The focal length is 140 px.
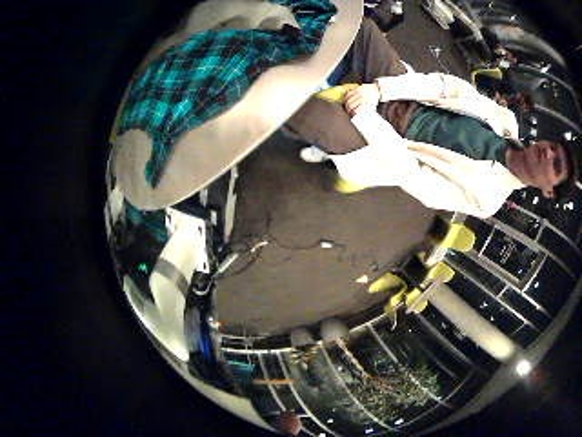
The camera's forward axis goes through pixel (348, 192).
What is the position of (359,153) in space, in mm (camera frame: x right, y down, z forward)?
(36, -142, 492)

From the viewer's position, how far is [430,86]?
0.383 m

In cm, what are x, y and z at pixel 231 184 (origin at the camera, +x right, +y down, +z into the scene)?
(-58.7, -3.8, 54.7)

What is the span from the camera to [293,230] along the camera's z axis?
1079 millimetres

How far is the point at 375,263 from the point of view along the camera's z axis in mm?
1819

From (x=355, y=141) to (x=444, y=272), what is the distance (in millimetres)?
3050

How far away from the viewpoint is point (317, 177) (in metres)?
1.026

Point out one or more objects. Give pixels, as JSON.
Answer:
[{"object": "shirt", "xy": [210, 73]}, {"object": "table", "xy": [219, 137]}]

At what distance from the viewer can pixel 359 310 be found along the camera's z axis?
7.659 ft

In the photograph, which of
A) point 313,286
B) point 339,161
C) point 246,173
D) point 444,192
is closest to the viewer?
point 444,192

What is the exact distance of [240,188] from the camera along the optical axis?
0.792 m

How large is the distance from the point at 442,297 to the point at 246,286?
11.946ft

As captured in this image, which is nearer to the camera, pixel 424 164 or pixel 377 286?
pixel 424 164

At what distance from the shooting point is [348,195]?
121.0 centimetres

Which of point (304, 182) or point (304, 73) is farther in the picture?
point (304, 182)

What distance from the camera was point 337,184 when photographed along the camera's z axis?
717 millimetres

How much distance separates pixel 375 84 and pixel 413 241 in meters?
2.344

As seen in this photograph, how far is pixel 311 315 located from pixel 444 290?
9.487 ft
